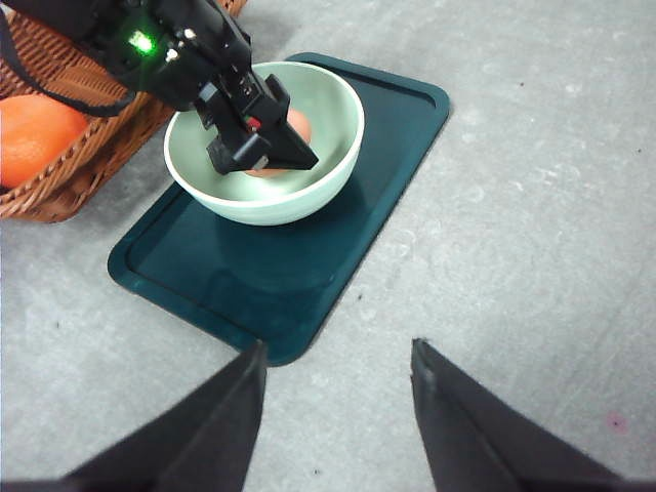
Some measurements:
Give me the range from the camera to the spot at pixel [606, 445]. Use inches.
The camera is 9.7 inches from the spot at pixel [606, 445].
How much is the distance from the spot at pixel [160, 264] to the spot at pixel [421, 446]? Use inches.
The distance is about 8.3 inches.
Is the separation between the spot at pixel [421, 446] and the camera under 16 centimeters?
no
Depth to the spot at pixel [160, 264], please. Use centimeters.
It's about 33.0 centimeters away.
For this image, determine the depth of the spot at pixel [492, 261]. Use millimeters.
Its depth is about 310 millimeters.
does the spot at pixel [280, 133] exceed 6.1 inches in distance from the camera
yes
